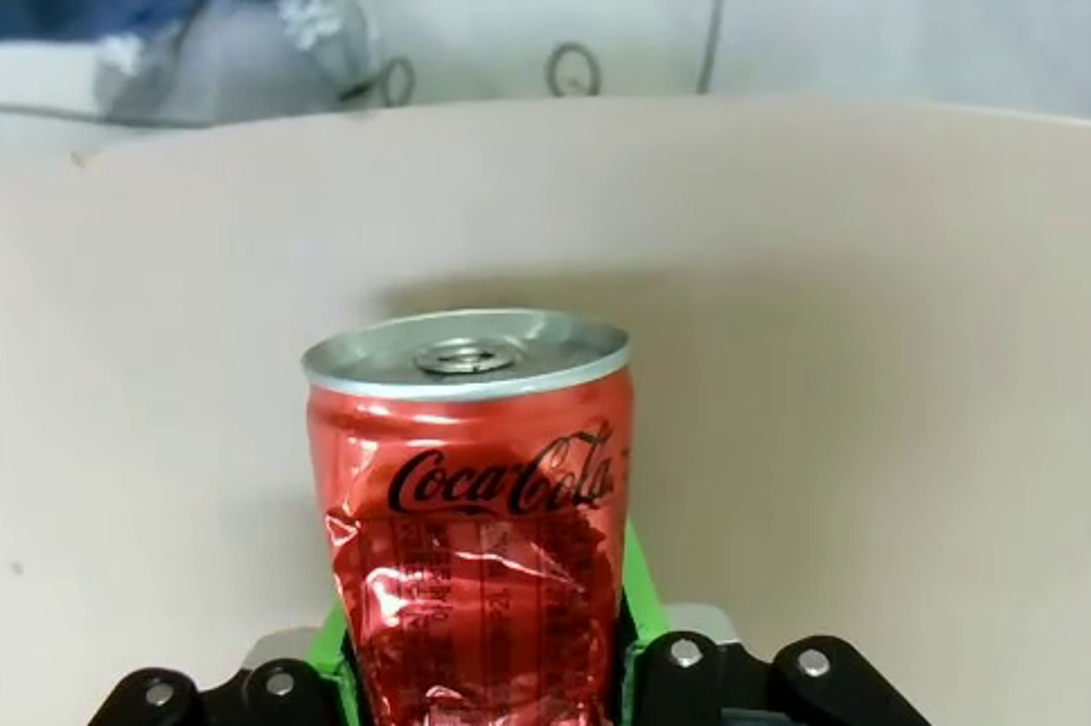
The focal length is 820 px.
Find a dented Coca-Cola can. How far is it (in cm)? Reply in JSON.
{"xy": [465, 571], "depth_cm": 11.0}
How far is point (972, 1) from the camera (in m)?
0.858
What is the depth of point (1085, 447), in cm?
14.1
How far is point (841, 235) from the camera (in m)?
0.138
